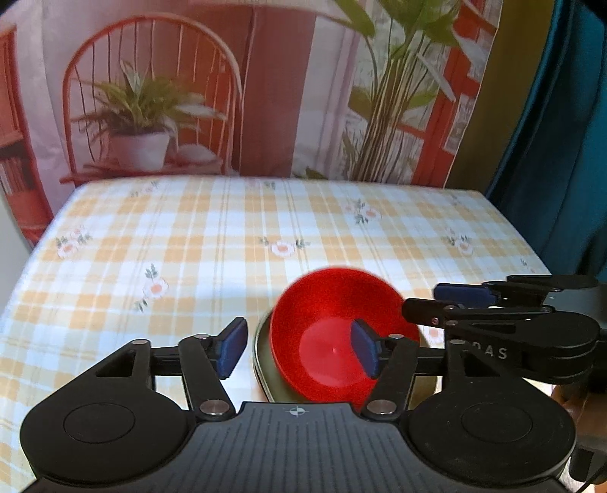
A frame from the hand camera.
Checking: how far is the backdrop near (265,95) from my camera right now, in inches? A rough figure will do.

17 in.

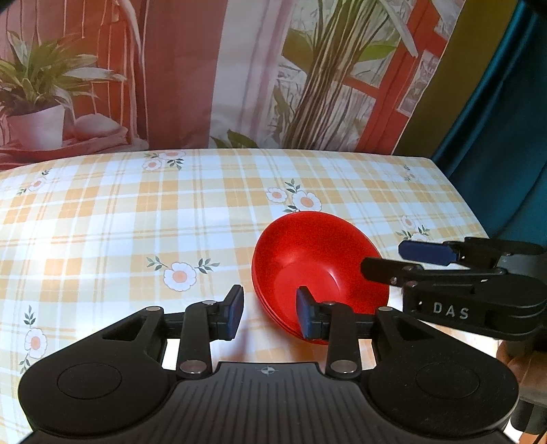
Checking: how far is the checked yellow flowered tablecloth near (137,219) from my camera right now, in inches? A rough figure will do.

9 in.

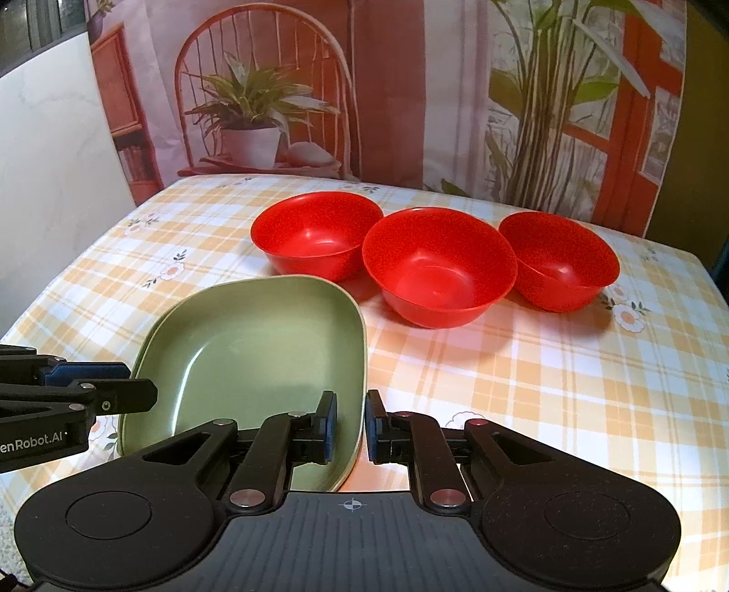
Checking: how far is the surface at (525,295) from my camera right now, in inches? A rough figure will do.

10 in.

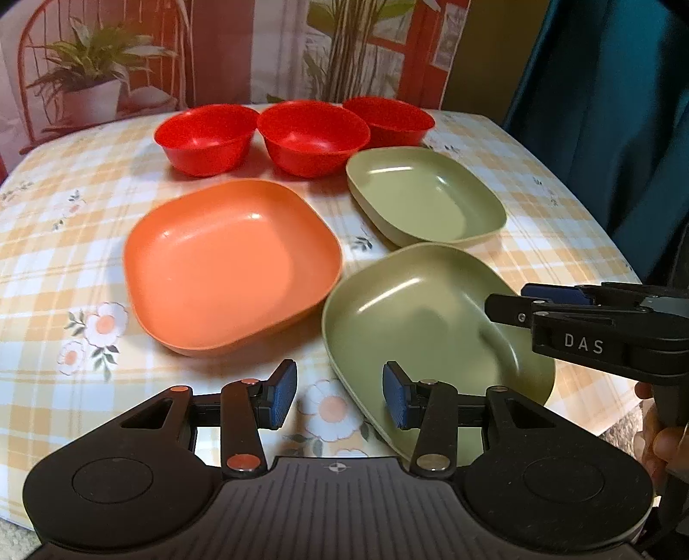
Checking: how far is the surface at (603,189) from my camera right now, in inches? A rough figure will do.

14 in.

